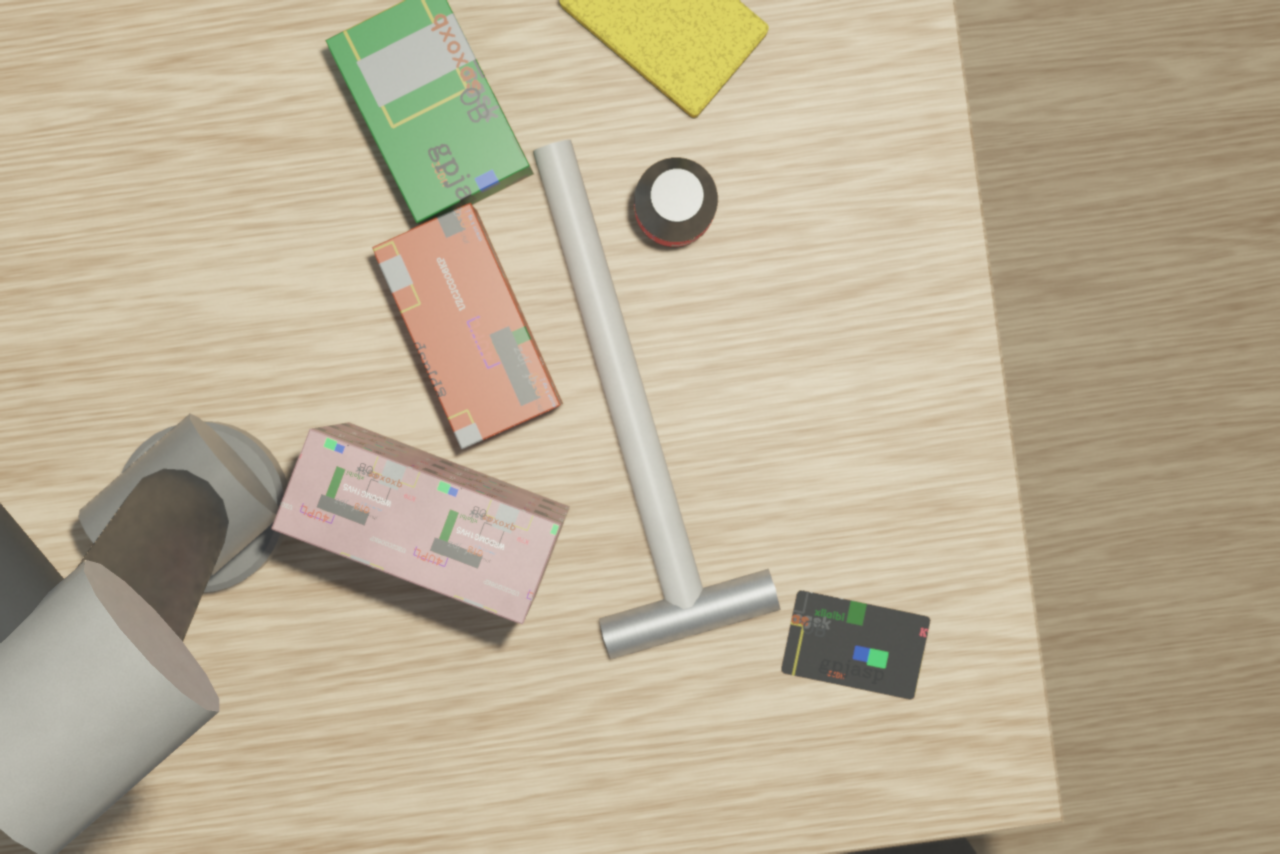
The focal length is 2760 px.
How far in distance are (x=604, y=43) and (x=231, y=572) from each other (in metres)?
0.400

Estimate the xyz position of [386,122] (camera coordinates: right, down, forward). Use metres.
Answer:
(-0.152, -0.182, 1.651)

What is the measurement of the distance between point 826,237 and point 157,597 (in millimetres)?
625

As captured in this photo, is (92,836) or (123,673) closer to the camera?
(123,673)

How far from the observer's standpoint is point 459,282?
165.1 cm

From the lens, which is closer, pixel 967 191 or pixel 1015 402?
pixel 967 191

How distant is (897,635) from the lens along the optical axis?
5.668 ft

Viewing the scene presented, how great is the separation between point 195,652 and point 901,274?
1.646 feet

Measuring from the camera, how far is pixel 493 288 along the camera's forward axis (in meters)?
1.651

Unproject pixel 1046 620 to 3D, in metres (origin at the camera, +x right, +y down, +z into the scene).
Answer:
(0.375, 0.179, 2.545)

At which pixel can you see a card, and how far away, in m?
(855, 644), 1.728 m

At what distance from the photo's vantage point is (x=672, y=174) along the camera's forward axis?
5.263 feet

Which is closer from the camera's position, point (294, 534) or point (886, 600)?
point (294, 534)

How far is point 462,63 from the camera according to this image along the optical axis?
165.0cm

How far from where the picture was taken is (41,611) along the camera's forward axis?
1079 mm

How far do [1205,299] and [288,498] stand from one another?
4.115 ft

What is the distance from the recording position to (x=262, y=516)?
63.20 inches

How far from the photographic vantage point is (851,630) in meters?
1.728
